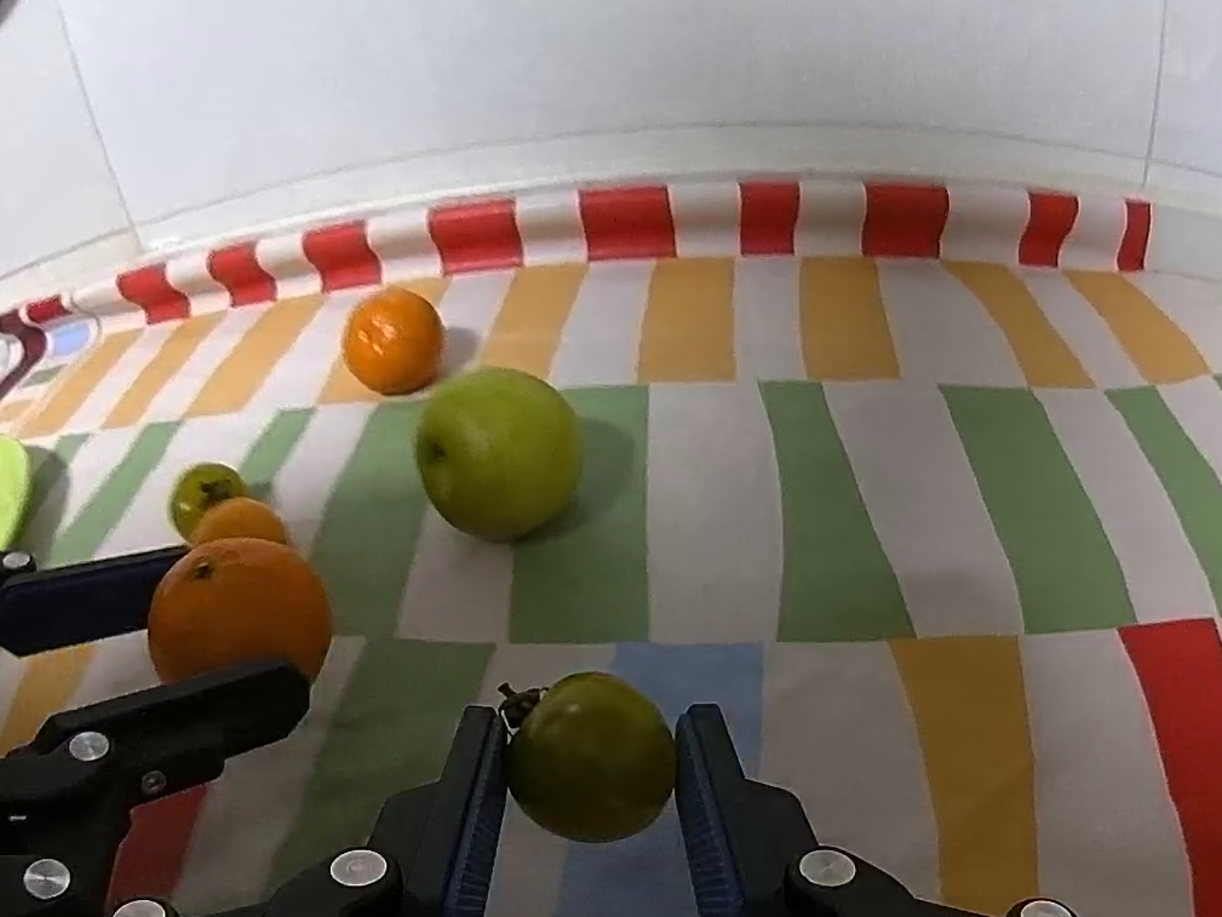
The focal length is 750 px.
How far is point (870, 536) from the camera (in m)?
0.205
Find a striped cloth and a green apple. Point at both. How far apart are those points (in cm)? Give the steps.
Striped cloth: pixel (1005, 563), depth: about 19.0 cm
Green apple: pixel (494, 450), depth: about 19.4 cm
Gap across the image: about 14.7 cm
Depth gap = 19.4 - 19.0 = 0.4 cm
Total distance = sqrt(gap across the image^2 + depth gap^2) = sqrt(14.7^2 + 0.4^2) = 14.7 cm
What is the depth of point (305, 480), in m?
0.258
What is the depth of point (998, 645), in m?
0.172
